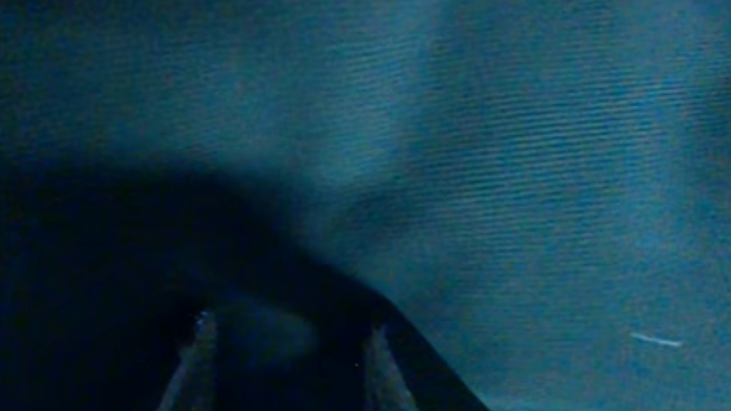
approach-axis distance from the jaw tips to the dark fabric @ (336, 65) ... 0.016m
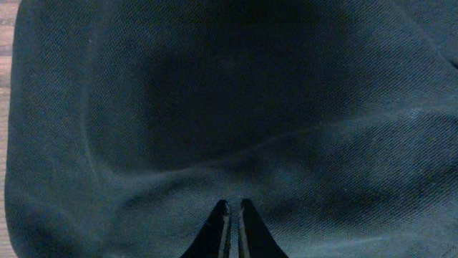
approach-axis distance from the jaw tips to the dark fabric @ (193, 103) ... 0.056m
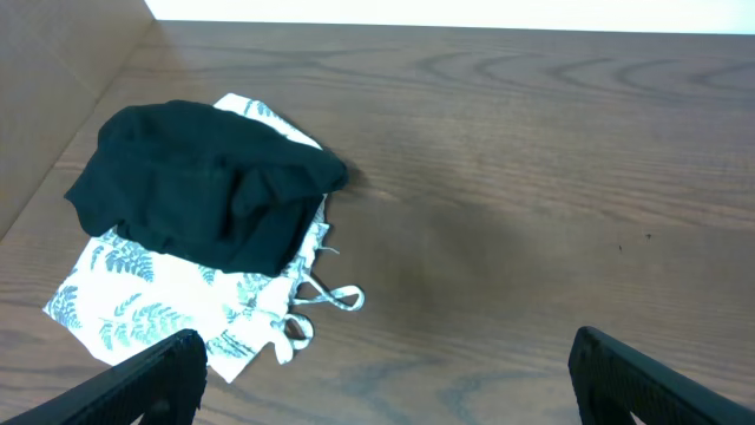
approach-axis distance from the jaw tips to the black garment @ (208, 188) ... 0.241m
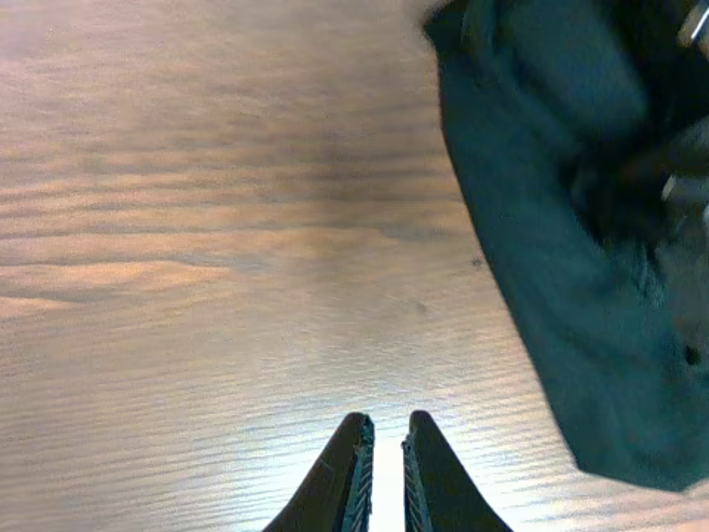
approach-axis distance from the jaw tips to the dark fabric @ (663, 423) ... 0.115m
